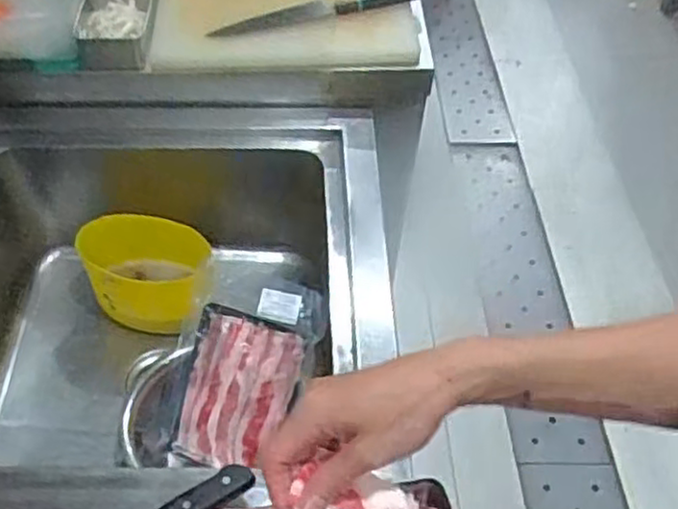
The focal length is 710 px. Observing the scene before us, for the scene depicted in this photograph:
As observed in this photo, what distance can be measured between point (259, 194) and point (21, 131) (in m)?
0.370

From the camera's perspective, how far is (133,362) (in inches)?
43.23

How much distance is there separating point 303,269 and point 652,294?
1.485m

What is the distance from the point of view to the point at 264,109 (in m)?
1.065

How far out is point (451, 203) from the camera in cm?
192.5

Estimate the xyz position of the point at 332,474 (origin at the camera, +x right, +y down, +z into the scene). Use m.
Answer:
(-0.005, 0.145, 0.472)

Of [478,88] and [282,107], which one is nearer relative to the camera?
[282,107]

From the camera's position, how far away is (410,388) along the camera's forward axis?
0.462 meters

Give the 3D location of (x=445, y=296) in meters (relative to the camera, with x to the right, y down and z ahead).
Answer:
(0.263, 0.104, 1.820)

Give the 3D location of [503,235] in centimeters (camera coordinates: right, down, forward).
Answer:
(42.1, -4.9, 189.3)

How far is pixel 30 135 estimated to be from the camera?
101.5 centimetres

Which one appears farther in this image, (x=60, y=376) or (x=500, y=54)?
(x=500, y=54)

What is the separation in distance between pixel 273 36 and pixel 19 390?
0.649 metres

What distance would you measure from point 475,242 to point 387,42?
0.907m

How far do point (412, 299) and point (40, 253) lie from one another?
0.932 m

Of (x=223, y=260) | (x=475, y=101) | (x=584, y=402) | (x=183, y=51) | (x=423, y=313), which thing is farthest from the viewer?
(x=475, y=101)

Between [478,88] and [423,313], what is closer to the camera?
[423,313]

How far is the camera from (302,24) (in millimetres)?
1046

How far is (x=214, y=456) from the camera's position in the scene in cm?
97.0

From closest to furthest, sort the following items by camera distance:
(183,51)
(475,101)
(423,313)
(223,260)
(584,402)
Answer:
1. (584,402)
2. (183,51)
3. (223,260)
4. (423,313)
5. (475,101)

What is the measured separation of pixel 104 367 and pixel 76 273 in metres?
0.170

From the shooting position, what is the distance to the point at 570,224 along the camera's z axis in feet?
7.180

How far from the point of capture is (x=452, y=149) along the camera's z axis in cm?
202.1
